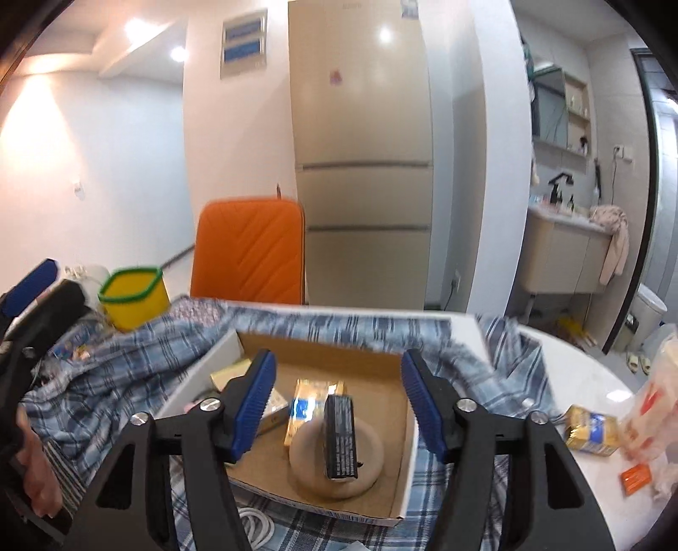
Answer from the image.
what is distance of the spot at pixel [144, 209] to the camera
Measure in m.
2.198 m

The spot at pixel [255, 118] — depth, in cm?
124.0 cm

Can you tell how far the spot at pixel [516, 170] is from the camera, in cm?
84.1 cm

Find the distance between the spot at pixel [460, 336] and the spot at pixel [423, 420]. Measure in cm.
32.9 cm

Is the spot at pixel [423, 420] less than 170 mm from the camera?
yes

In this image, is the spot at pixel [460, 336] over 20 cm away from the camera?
yes

